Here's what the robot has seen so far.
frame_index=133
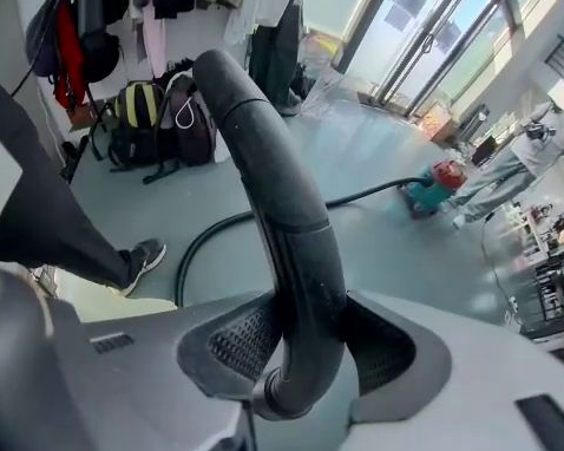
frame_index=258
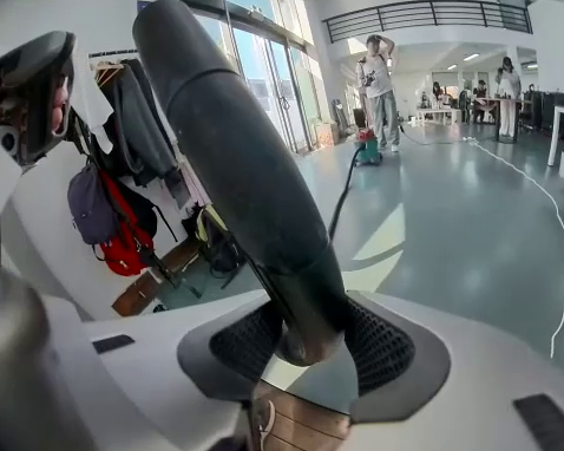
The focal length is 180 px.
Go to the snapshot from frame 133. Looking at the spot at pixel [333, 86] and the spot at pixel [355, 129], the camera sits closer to the spot at pixel [333, 86].
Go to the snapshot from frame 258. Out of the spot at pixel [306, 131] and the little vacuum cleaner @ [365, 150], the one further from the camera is the spot at pixel [306, 131].
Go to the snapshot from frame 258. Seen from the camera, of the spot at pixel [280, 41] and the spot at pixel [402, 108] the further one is the spot at pixel [402, 108].
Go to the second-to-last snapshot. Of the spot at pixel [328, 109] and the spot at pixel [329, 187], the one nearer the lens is the spot at pixel [329, 187].
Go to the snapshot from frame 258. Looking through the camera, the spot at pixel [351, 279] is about 82.8 cm away.
